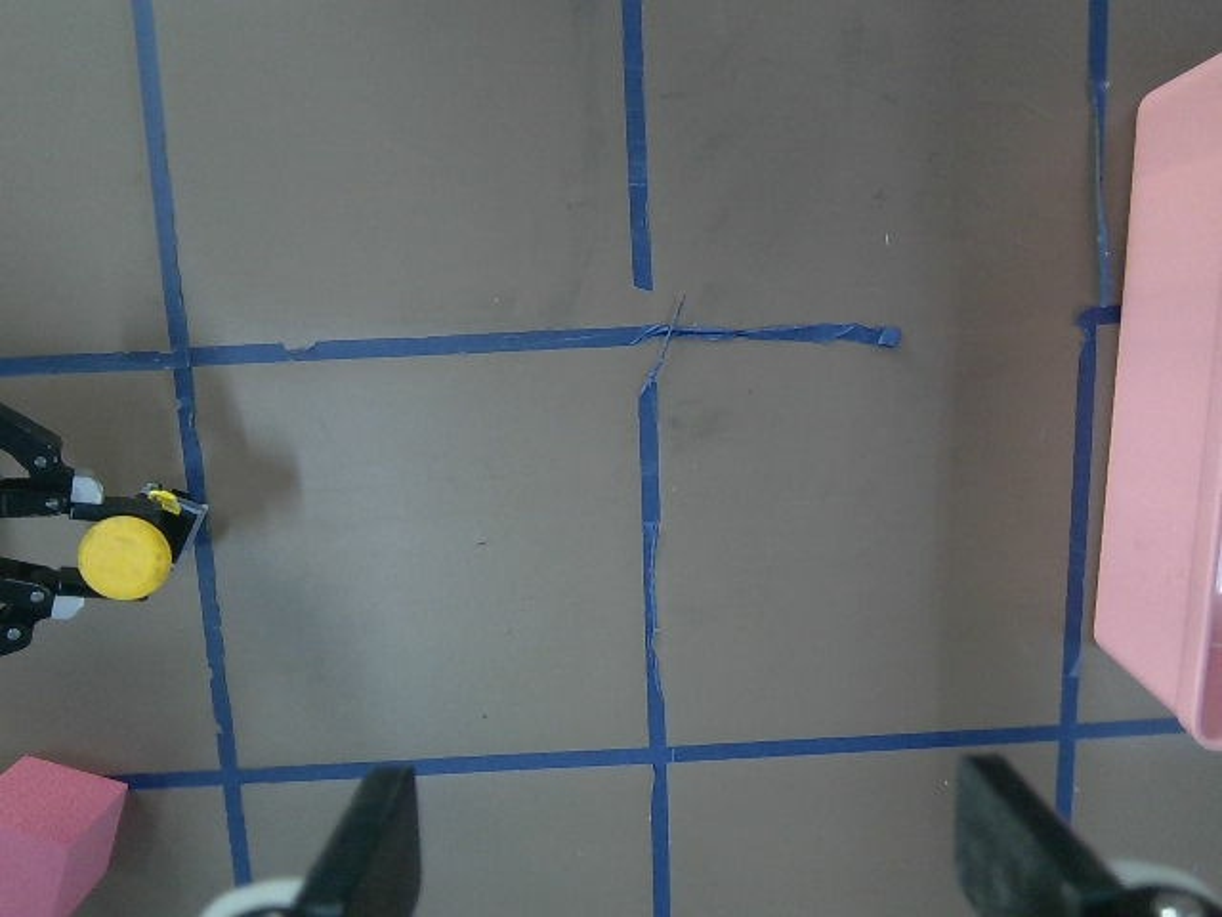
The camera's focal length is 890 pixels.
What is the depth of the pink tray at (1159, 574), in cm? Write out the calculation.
Physical span ≈ 30.0 cm
Opposite edges: (1158, 88), (1158, 696)
Span in the image = 696 - 88 = 608 px
Distance = focal length × physical span / span in the image = 890 × 30.0 / 608 = 43.9 cm
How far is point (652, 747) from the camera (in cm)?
50.2
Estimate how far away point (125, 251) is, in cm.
45.4
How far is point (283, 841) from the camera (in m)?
0.50
